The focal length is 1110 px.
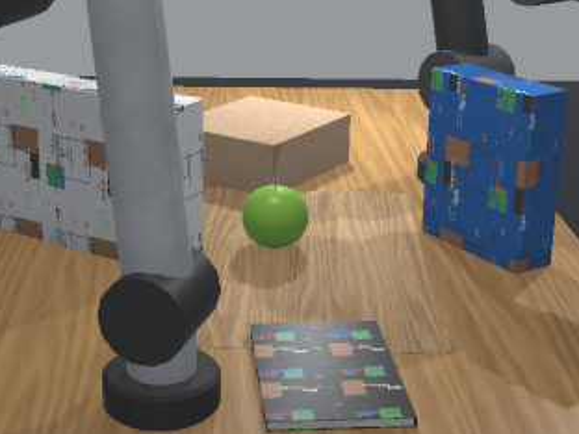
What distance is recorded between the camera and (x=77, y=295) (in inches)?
48.15

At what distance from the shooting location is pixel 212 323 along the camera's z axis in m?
1.165

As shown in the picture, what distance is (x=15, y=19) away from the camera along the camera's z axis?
0.976 metres

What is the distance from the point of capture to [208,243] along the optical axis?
1.378 meters

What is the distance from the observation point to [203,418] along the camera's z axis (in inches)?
38.38

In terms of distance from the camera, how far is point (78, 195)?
4.330 feet

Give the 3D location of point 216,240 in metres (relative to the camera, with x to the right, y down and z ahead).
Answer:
(-0.092, 0.029, 1.390)

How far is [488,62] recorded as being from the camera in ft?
5.125

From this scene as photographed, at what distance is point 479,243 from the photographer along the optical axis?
1.354 m

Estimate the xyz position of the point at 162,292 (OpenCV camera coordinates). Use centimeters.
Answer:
(-10.6, 6.2, 92.0)

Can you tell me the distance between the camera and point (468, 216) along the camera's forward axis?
136.1cm

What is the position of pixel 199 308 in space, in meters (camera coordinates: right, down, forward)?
(-0.078, 0.079, 0.955)
